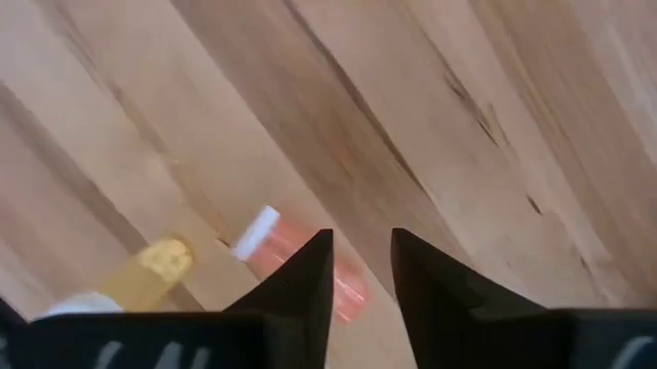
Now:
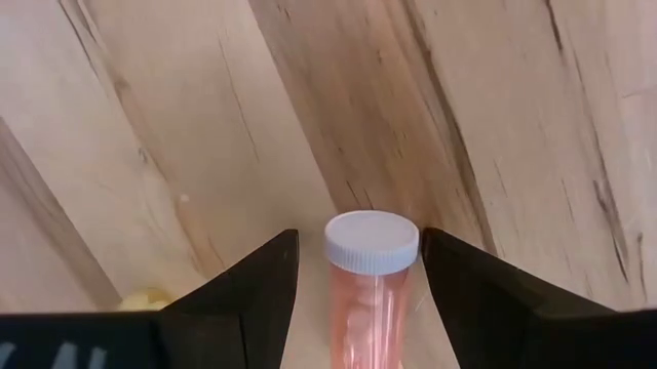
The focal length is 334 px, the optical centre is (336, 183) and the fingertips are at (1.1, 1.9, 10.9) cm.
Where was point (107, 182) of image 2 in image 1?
[124, 164]
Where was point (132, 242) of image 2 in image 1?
[148, 201]
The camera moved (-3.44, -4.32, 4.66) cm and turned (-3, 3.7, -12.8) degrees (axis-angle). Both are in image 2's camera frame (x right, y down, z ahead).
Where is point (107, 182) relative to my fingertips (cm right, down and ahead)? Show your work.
Same point in image 1: (124, 164)
Lens distortion: small
Without the rotation = (124, 164) rotated by (3, -3.7, 12.8) degrees = (103, 94)
Disparity in y = 94 - 182 = -88 px
Pixels from centre = 94 - 183 = -89 px
Depth = (focal length * move down - pixels from centre * move ahead) / disparity = (334 * (-4.32) - (-89) * 4.66) / (-88) = (-1442.88 - (-414.74)) / (-88) = -1028.14 / (-88) = 11.7 cm
Right of the camera = (x - centre x) * depth / focal length = (107 - 336) * 11.7 / 334 = -8.0 cm
Down from the camera = (y - centre y) * depth / focal length = (182 - 183) * 11.7 / 334 = 0.0 cm
From the fingertips = (right, down, depth) - fingertips = (-8.0, 0.0, 11.7) - (1.1, 1.9, 10.9) = (-9.1, -1.9, 0.8) cm
Between the fingers? no
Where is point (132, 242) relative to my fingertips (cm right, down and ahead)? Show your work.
Same point in image 1: (148, 201)
Lens distortion: small
Without the rotation = (148, 201) rotated by (3, -3.7, 12.8) degrees = (121, 138)
Disparity in y = 138 - 242 = -104 px
Pixels from centre = 138 - 183 = -45 px
Depth = (focal length * move down - pixels from centre * move ahead) / disparity = (334 * (-4.32) - (-45) * 4.66) / (-104) = (-1442.88 - (-209.7)) / (-104) = -1233.18 / (-104) = 11.9 cm
Right of the camera = (x - centre x) * depth / focal length = (132 - 336) * 11.9 / 334 = -7.3 cm
Down from the camera = (y - centre y) * depth / focal length = (242 - 183) * 11.9 / 334 = 2.1 cm
From the fingertips = (right, down, depth) - fingertips = (-7.3, 2.1, 11.9) - (1.1, 1.9, 10.9) = (-8.4, 0.2, 1.0) cm
Between the fingers? no
